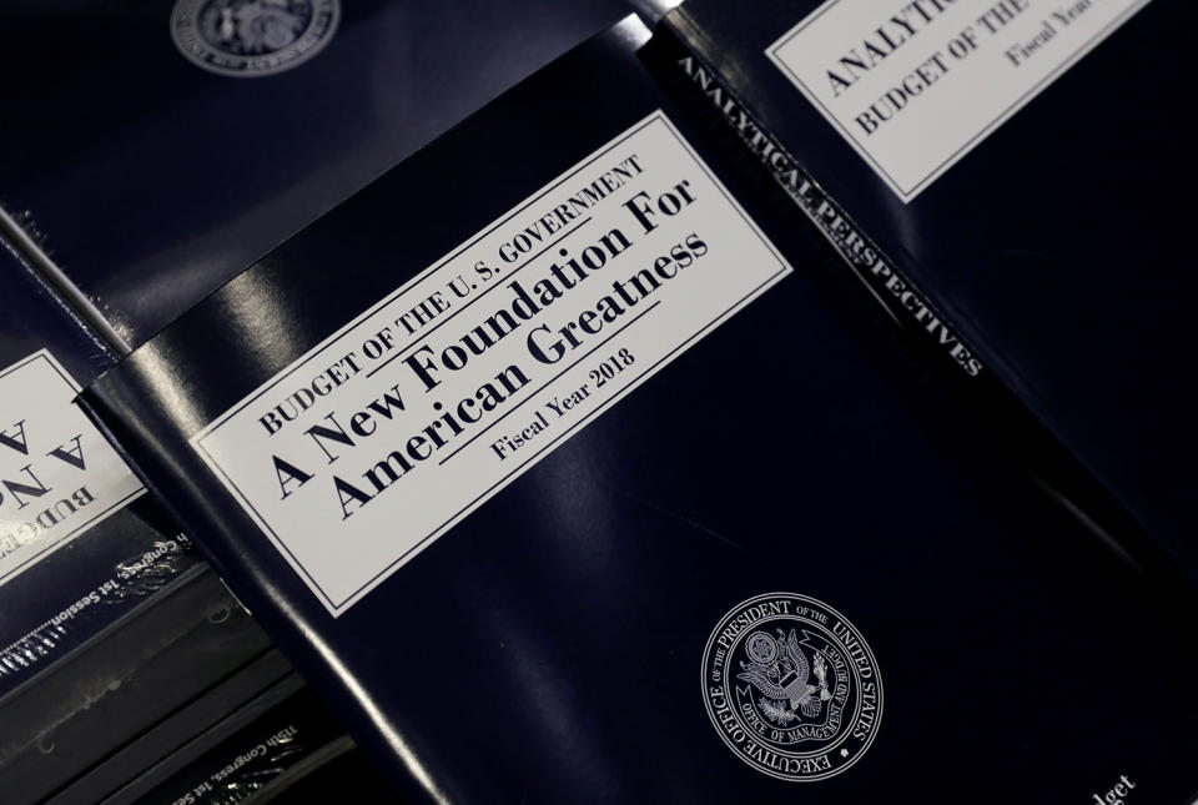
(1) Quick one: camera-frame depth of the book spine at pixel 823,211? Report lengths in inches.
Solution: 22.3 inches
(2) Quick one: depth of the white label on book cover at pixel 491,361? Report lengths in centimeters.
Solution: 53.9 centimeters
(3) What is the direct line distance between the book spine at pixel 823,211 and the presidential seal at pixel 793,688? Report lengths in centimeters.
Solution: 15.5 centimeters
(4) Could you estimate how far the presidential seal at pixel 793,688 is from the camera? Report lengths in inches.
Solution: 21.0 inches
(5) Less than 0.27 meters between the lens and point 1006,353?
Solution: nope
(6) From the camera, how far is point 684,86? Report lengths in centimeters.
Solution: 57.2 centimeters
